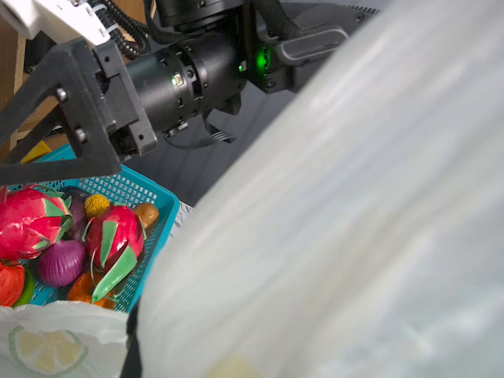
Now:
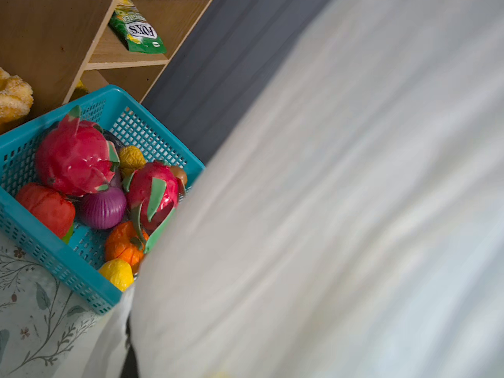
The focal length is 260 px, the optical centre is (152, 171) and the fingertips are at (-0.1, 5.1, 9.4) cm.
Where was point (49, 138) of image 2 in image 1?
out of view
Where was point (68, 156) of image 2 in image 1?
out of view
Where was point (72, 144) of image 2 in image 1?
[3, 211]
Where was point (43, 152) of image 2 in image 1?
out of view
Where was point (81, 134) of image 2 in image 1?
[14, 198]
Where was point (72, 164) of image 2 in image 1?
[3, 230]
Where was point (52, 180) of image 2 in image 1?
out of view
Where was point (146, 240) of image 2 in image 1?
[95, 288]
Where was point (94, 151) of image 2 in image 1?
[28, 211]
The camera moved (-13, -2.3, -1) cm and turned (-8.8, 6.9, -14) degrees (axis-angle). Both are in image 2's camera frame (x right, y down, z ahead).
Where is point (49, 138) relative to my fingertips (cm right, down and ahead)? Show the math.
Same point in image 1: out of view, so can't triangulate
Depth ≈ 31.5 cm
Right of the camera ≈ -12.5 cm
Down from the camera ≈ -3.7 cm
From the fingertips = (right, down, depth) − fingertips = (-12.5, -3.7, 31.5) − (-0.1, 5.1, 9.4) = (-12.4, -8.8, 22.1) cm
Between the fingers? no
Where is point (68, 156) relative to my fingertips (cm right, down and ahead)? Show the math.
Same point in image 1: out of view, so can't triangulate
Depth ≈ 30.2 cm
Right of the camera = (x − centre x) × depth / focal length = (68 − 152) × 30.2 / 260 = -9.8 cm
Down from the camera = (y − centre y) × depth / focal length = (156 − 171) × 30.2 / 260 = -1.7 cm
From the fingertips = (right, down, depth) − fingertips = (-9.8, -1.7, 30.2) − (-0.1, 5.1, 9.4) = (-9.7, -6.8, 20.8) cm
Between the fingers? no
